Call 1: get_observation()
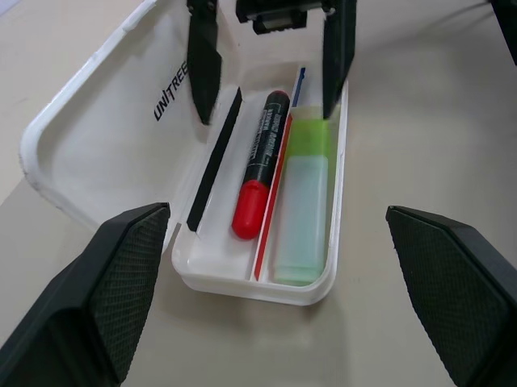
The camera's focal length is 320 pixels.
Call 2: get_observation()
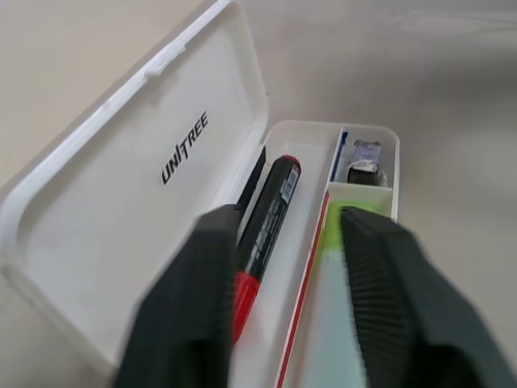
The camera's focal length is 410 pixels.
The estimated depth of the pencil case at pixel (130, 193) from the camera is 6.1 inches.
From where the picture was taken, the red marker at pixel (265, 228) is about 8.0 inches away.
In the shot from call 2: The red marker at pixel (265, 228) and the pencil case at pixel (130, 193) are 2.9 inches apart.
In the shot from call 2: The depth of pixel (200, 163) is 8.0 inches.
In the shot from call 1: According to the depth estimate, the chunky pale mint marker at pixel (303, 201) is 7.1 inches from the camera.
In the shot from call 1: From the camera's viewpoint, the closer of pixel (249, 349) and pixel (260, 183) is pixel (249, 349).
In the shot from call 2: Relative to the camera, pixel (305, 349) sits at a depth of 6.5 inches.
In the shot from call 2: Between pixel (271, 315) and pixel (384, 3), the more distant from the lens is pixel (384, 3).
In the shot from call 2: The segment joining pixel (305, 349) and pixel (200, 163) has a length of 3.9 inches.
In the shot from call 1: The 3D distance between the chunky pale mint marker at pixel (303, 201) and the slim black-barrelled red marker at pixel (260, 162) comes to 1.5 inches.
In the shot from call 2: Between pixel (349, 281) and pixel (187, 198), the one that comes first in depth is pixel (349, 281).
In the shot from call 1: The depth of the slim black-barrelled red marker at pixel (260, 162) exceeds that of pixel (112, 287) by 5.3 inches.
